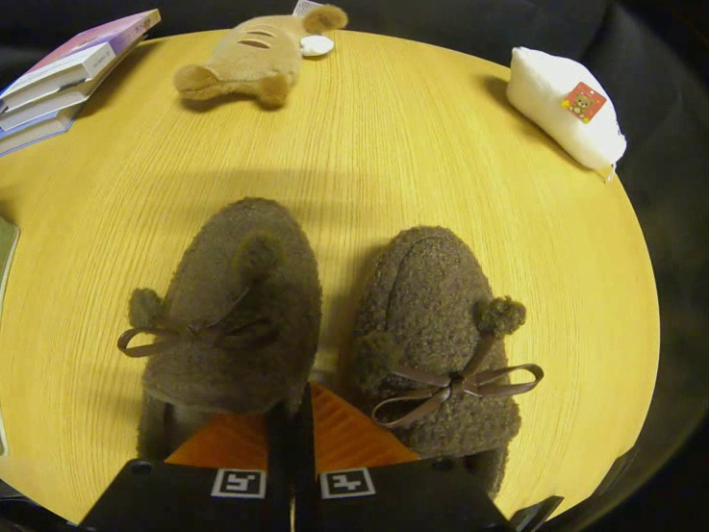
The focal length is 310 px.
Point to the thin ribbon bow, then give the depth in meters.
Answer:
[190, 333], 0.119 meters

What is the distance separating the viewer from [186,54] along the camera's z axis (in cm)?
32.4

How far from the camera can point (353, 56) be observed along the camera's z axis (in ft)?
1.14

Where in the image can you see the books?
[56,88]

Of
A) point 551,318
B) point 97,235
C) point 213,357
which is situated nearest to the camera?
point 213,357

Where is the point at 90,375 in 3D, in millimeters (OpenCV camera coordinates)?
(-178, 91, 150)

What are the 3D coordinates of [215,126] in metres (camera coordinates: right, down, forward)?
(-0.128, -0.156, 0.255)

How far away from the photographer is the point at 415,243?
0.16m

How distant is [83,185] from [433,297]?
318 millimetres

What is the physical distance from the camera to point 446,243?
16.4cm

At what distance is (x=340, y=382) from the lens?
0.18m

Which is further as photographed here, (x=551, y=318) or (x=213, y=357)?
(x=551, y=318)

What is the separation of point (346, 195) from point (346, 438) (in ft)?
0.64

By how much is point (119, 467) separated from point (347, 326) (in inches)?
7.92

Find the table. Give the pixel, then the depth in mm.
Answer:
(364, 145), 266 mm

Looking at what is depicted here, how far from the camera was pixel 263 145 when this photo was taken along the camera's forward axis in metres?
0.25

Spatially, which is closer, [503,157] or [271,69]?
[271,69]

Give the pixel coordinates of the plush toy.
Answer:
[253,59]

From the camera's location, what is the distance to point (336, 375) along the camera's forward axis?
18.3 centimetres

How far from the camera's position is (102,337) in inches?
6.43

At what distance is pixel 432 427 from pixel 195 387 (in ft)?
0.32

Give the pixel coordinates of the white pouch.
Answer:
(566, 107)
